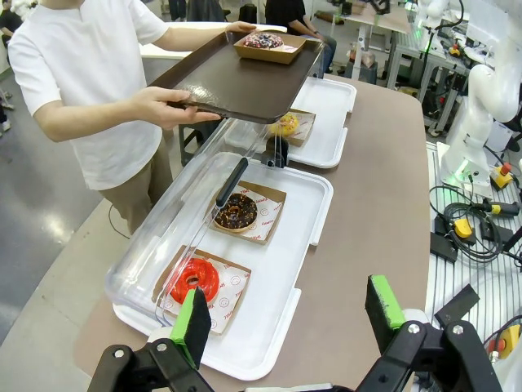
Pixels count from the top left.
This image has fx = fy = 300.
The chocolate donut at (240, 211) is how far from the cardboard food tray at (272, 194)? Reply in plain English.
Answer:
They're about 3.3 inches apart.
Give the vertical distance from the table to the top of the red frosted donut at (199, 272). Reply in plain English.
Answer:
It reaches 1.5 inches.
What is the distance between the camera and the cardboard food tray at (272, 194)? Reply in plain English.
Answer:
I'd say 25.0 inches.
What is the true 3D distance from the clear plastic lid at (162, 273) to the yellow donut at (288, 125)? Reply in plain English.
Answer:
The distance is about 20.1 inches.
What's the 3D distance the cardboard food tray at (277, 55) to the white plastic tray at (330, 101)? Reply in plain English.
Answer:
Roughly 14.1 inches.
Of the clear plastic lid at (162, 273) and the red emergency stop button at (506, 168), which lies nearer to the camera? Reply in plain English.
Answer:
The clear plastic lid is in front.
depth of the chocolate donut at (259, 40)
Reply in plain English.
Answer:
That's 24.9 inches.
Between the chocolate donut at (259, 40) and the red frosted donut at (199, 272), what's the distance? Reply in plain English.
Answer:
approx 21.0 inches
